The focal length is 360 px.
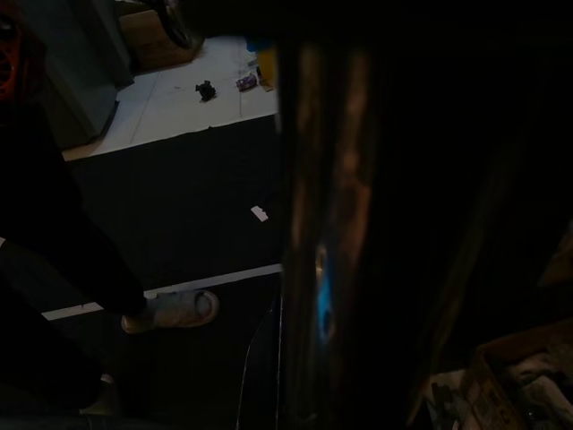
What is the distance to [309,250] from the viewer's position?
0.338 feet

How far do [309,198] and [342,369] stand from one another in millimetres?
37

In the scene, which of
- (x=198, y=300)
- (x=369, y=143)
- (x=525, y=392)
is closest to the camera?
(x=369, y=143)

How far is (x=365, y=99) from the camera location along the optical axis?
81mm

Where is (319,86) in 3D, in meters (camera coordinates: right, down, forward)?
(0.007, -0.028, 0.079)

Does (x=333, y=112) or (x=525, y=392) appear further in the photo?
(x=525, y=392)

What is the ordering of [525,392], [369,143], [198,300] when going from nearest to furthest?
[369,143]
[525,392]
[198,300]

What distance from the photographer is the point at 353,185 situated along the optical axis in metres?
0.077

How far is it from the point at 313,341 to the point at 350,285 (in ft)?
0.060

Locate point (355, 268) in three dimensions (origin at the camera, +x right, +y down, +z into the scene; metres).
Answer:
(0.017, 0.014, 0.091)

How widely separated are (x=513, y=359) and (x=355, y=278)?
70.1cm

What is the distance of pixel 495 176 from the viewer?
0.066 meters

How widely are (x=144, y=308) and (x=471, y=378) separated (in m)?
0.742

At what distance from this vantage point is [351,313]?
0.254 ft

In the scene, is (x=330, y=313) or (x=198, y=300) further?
(x=198, y=300)

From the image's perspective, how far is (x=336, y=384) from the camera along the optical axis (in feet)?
0.238

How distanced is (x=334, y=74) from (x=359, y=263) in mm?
44

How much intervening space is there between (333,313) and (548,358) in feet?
2.389

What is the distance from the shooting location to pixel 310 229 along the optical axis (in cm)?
8.7

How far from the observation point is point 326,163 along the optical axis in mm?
79

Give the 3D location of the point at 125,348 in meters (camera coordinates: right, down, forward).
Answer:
(-0.408, 0.339, 0.909)

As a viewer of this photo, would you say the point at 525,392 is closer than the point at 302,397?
No

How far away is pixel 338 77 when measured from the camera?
74 millimetres
